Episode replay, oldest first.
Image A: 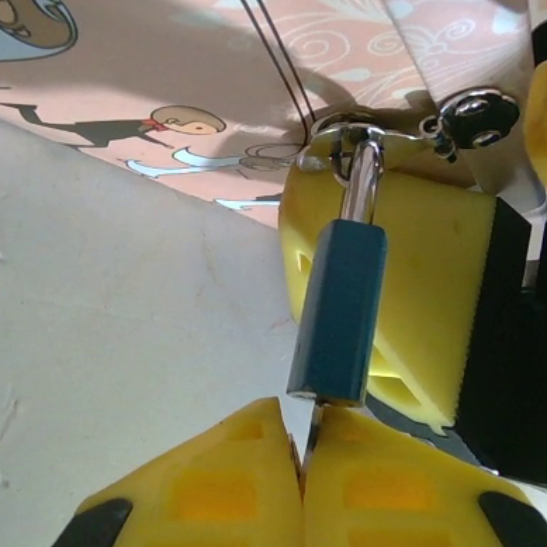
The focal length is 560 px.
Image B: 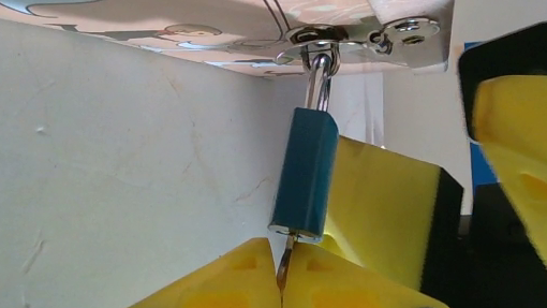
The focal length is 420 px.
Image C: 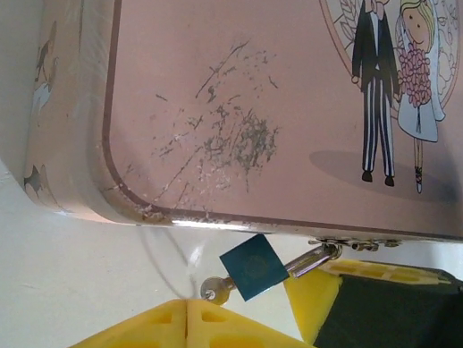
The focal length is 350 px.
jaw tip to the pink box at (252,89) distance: 63 millimeters
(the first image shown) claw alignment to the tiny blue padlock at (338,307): 5 millimeters right, 25 millimeters up
